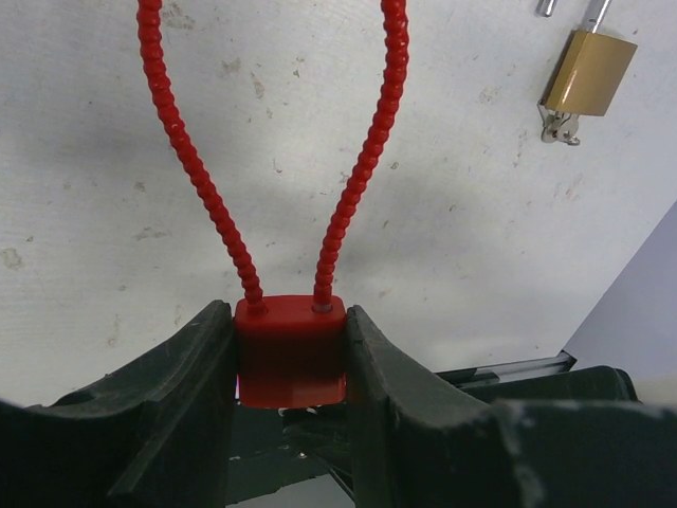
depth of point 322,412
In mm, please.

175 millimeters from the camera.

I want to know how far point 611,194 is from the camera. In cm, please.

The depth is 48.1 centimeters.

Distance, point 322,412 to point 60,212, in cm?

Approximately 14.0 centimeters.

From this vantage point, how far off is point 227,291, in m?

It's 0.269 meters away.

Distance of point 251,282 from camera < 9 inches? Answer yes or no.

Yes.

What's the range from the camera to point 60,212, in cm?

Looks like 19.1 centimeters.

